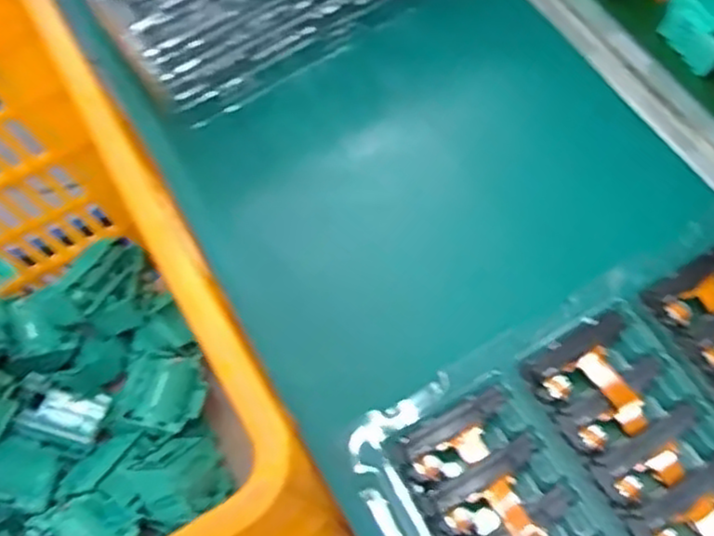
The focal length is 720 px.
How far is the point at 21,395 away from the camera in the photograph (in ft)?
2.391

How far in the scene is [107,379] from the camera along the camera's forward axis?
0.800 metres

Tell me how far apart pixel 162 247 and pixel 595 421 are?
253 millimetres

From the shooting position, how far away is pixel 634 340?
0.379 meters

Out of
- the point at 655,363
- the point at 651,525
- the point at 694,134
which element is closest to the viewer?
the point at 651,525

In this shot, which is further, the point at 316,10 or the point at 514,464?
the point at 316,10

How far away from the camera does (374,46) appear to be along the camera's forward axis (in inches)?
22.86

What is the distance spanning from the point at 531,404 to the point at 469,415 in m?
0.035

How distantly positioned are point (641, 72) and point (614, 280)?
0.621ft

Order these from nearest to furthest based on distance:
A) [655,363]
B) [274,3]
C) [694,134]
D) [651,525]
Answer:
[651,525] → [655,363] → [694,134] → [274,3]

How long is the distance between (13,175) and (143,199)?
0.314 metres

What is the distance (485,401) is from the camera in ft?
1.271

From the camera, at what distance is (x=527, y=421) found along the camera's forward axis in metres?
0.374

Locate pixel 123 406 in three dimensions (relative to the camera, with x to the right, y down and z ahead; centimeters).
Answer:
(-21.2, 13.4, 74.2)

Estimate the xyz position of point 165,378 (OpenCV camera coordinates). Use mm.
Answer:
(-173, 108, 736)

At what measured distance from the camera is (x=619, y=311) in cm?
39.0

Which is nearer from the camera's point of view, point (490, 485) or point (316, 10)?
point (490, 485)

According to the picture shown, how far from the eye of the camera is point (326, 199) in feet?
1.801

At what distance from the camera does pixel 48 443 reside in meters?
0.743

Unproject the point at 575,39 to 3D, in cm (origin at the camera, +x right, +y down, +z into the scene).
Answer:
(16.3, -16.8, 51.6)

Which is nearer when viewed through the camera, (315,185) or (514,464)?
(514,464)

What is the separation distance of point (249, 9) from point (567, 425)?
0.362m

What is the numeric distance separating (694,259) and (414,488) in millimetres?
210
